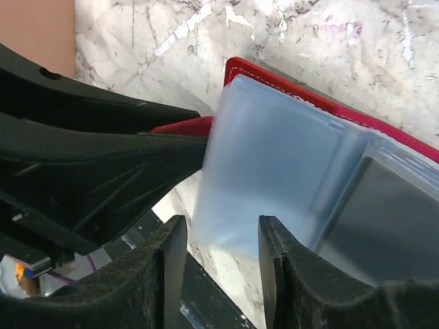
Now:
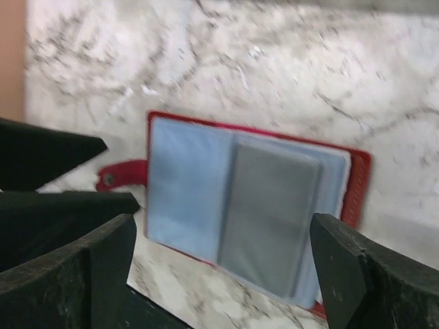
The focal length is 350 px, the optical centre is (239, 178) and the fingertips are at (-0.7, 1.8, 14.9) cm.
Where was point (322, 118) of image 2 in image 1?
out of view
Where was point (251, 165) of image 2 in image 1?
[383, 202]
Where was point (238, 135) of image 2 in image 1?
[370, 140]
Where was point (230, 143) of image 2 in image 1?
[353, 148]
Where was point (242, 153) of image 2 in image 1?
[372, 176]
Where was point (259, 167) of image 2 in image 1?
[398, 210]
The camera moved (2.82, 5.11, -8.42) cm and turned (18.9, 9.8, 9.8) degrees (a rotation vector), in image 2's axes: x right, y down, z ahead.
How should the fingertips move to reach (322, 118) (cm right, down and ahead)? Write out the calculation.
In image 1: out of view, so can't triangulate
Estimated depth ≈ 20.1 cm
Right of the camera = (x − centre x) × depth ÷ focal length = (322 − 239) × 20.1 ÷ 350 = 4.8 cm
Down from the camera = (y − centre y) × depth ÷ focal length = (118 − 178) × 20.1 ÷ 350 = -3.4 cm
Offset = (right, down, depth) − fingertips = (4.8, -3.4, 20.1) − (-0.7, 1.8, 14.9) = (5.5, -5.2, 5.2) cm
Between the fingers? no
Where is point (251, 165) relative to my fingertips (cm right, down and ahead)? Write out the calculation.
In image 1: (383, 202)
Lens distortion: small
Corrected for the turn = (383, 202) rotated by (-18.9, -9.8, -9.8) degrees = (336, 299)
Disparity in y = 299 − 165 = 134 px
Pixels from centre = 299 − 178 = 121 px
Depth = (focal length × move down − pixels from centre × move ahead) ÷ disparity = (350 × 5.11 − 121 × (-8.42)) ÷ 134 = (1788.5 − (-1018.82)) ÷ 134 = 2807.32 ÷ 134 = 21.0 cm
Right of the camera = (x − centre x) × depth ÷ focal length = (251 − 239) × 21.0 ÷ 350 = 0.7 cm
Down from the camera = (y − centre y) × depth ÷ focal length = (165 − 178) × 21.0 ÷ 350 = -0.8 cm
Offset = (right, down, depth) − fingertips = (0.7, -0.8, 21.0) − (-0.7, 1.8, 14.9) = (1.4, -2.6, 6.1) cm
Between the fingers? no
